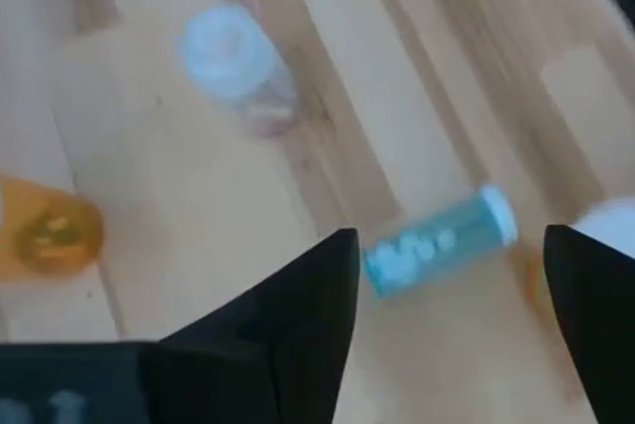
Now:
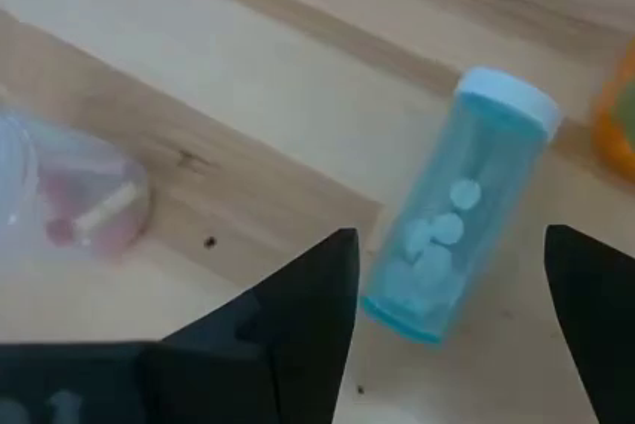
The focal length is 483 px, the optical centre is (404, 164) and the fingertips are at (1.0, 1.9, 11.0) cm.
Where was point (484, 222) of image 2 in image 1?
[445, 260]
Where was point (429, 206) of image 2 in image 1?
[424, 229]
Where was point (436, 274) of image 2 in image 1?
[404, 264]
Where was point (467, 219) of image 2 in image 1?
[438, 253]
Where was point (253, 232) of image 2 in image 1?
[330, 177]
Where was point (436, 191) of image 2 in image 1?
[433, 229]
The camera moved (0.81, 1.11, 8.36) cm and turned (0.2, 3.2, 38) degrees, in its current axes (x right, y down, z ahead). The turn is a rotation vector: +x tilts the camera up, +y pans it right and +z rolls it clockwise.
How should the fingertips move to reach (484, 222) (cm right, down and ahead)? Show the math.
In image 1: (445, 260)
Lens distortion: small
Corrected for the turn = (445, 260) rotated by (-0.2, -3.2, -38) degrees = (470, 224)
Disparity in x = 470 - 484 = -14 px
Pixels from centre = 470 - 404 = 66 px
Depth = (focal length × move right - pixels from centre × move ahead) / disparity = (483 × 0.81 - 66 × 8.36) / (-14) = (391.23 - 551.76) / (-14) = -160.53 / (-14) = 11.5 cm
Right of the camera = (x - centre x) × depth / focal length = (484 - 404) × 11.5 / 483 = 1.9 cm
Down from the camera = (y - centre y) × depth / focal length = (222 - 164) × 11.5 / 483 = 1.4 cm
Offset = (right, down, depth) - fingertips = (1.9, 1.4, 11.5) - (1.0, 1.9, 11.0) = (0.9, -0.5, 0.5) cm
Would the fingertips close on that exact spot? maybe
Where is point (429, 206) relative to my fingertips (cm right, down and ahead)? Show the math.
In image 1: (424, 229)
Lens distortion: small
Corrected for the turn = (424, 229) rotated by (-0.2, -3.2, -38) degrees = (435, 213)
Disparity in y = 213 - 206 = 7 px, too small to triangulate
Estimated depth ≈ 11.8 cm
Right of the camera = (x - centre x) × depth / focal length = (429 - 404) × 11.8 / 483 = 0.6 cm
Down from the camera = (y - centre y) × depth / focal length = (206 - 164) × 11.8 / 483 = 1.0 cm
Offset = (right, down, depth) - fingertips = (0.6, 1.0, 11.8) - (1.0, 1.9, 11.0) = (-0.4, -0.9, 0.8) cm
Would the fingertips close on that exact spot? maybe
